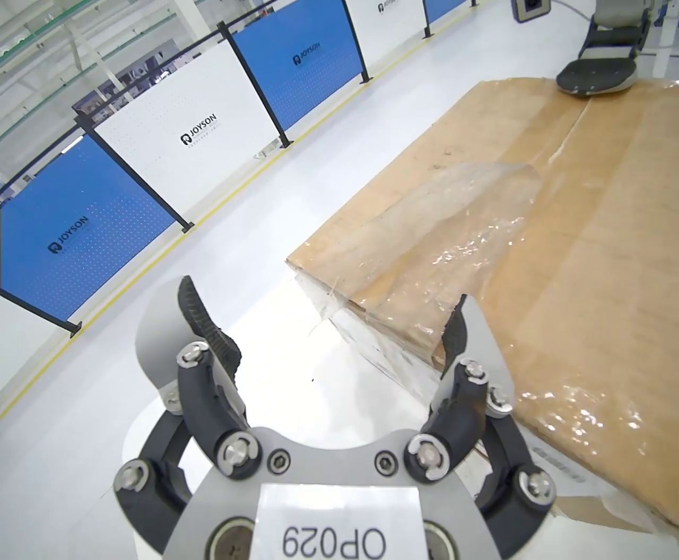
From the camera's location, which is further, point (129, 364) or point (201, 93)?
point (201, 93)

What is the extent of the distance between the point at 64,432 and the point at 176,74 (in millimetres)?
2830

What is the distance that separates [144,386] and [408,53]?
14.686 ft

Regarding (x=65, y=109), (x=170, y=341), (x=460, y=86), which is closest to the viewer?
(x=170, y=341)

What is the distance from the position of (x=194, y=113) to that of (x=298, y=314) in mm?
2743

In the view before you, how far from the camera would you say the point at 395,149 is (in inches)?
73.53

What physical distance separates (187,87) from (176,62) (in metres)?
0.196

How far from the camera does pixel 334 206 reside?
1744mm

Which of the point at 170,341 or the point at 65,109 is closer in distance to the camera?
the point at 170,341

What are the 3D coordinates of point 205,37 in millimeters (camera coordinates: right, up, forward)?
(-1078, 2162, 2050)

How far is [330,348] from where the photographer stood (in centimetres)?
33.5

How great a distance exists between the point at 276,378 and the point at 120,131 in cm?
272.0

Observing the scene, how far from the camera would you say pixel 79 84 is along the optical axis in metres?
4.154

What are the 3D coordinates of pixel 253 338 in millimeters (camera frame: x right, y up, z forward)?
(-116, -80, 390)

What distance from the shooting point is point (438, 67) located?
8.126ft

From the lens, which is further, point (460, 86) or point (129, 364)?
point (460, 86)

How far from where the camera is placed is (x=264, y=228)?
6.357 ft

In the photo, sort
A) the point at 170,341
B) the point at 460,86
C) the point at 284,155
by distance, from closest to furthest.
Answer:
the point at 170,341 → the point at 460,86 → the point at 284,155

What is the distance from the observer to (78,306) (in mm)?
2205

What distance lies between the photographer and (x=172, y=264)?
2.223 meters

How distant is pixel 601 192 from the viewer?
0.144 metres

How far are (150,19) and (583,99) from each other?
749.3 centimetres

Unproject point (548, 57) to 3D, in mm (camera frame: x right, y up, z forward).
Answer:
(1760, 1848, 1815)
